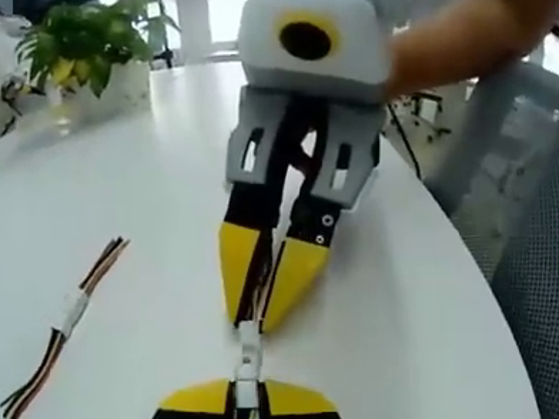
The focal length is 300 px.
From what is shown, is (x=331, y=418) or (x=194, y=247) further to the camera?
(x=194, y=247)

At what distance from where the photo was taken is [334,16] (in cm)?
10.8

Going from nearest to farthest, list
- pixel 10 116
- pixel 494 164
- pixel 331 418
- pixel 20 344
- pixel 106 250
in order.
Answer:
1. pixel 331 418
2. pixel 20 344
3. pixel 106 250
4. pixel 494 164
5. pixel 10 116

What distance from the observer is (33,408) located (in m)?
0.090

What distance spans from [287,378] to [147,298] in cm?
9.7

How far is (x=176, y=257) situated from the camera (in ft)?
0.647

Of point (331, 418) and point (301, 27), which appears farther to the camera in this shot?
point (301, 27)

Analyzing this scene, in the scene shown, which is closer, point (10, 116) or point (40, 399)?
point (40, 399)

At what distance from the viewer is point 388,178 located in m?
0.302

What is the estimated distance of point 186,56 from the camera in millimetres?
4555

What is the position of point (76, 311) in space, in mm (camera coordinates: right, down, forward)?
(-124, 60, 146)

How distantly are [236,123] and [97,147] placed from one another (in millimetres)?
228

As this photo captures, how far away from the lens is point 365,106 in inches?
6.07

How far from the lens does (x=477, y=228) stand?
0.773 feet

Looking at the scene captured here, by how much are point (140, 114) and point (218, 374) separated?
1.970 ft

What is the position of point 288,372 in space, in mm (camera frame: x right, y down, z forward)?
(6, 77, 128)

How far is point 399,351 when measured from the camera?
13.6 centimetres

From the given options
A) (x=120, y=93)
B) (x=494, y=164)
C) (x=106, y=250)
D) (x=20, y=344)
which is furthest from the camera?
(x=120, y=93)

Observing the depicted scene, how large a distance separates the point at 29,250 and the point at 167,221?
13.9 centimetres

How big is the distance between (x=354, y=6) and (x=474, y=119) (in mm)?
218

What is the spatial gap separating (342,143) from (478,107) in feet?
0.674

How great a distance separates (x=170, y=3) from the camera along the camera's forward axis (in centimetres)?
405.7

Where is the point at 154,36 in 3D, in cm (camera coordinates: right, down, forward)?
(-28.3, -42.8, 59.4)
